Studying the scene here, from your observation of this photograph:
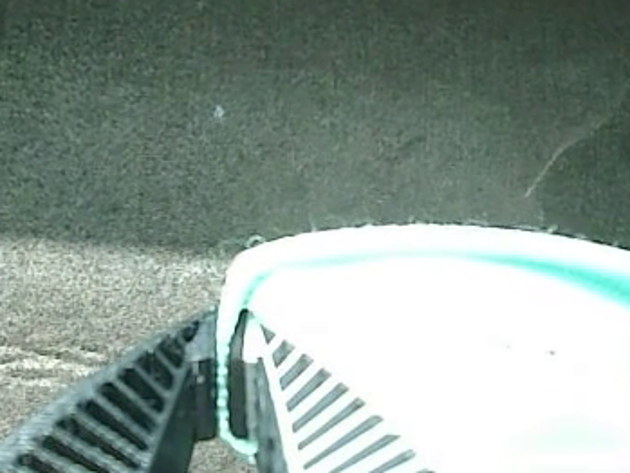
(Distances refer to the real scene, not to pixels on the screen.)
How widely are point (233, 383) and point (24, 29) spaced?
20.7 cm

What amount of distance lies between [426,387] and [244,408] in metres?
0.053

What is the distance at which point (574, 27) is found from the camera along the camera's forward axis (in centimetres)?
30.1

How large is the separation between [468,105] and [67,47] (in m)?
0.146

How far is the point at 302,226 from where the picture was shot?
29.0 centimetres

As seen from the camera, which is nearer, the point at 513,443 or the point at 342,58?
the point at 513,443

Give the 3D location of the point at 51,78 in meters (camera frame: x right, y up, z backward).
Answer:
(-0.094, 0.056, -0.289)

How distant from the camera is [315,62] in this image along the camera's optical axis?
11.61 inches

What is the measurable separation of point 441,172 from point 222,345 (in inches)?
6.91

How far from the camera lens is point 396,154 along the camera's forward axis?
0.966 ft

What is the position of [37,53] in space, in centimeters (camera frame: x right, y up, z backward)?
(-9.9, 6.5, -28.9)

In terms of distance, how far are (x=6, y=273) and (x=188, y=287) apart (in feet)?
0.207

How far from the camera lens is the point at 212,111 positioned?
0.957 feet

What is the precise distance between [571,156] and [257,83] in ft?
0.384

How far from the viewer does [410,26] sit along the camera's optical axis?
298 millimetres

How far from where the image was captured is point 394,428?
10.3 cm

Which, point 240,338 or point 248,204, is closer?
point 240,338

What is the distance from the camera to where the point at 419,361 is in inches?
6.73

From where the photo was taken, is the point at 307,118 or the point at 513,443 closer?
the point at 513,443

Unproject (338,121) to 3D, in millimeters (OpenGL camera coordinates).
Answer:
(8, 41, -294)

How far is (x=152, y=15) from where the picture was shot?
29.3 centimetres
